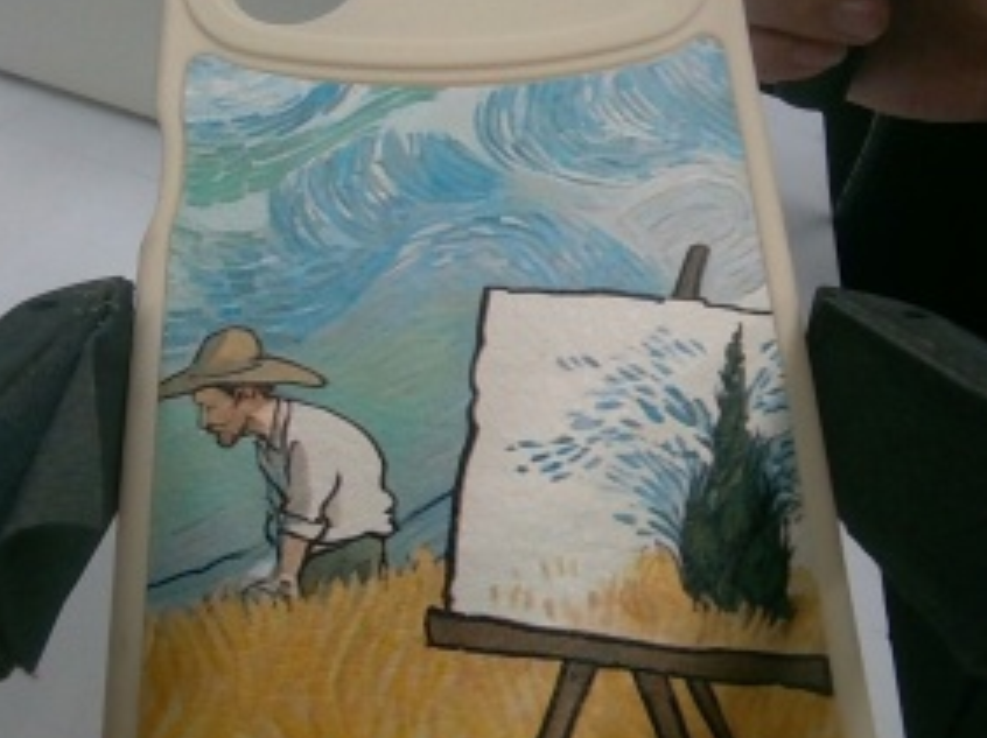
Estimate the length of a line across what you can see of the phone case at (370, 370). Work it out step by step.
True size ~ 7.7 cm
Edges: (134, 370), (806, 370)
Size in pixels = 806 - 134 = 672 px
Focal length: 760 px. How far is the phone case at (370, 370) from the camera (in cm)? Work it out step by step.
Distance from the camera = focal length * true size / size in pixels = 760 * 7.7 / 672 = 8.7 cm
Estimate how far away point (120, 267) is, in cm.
25.6
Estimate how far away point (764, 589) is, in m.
0.079
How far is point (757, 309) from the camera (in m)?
0.087
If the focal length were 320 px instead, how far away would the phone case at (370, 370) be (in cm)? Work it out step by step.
Distance from the camera = focal length * true size / size in pixels = 320 * 7.7 / 672 = 3.7 cm
